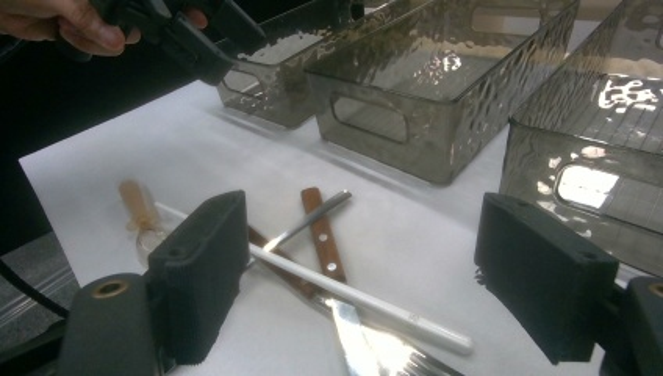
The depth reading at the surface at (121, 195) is 317 mm.
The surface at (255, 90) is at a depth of 388 mm.
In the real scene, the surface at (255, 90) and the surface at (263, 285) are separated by 240 mm, point to point.
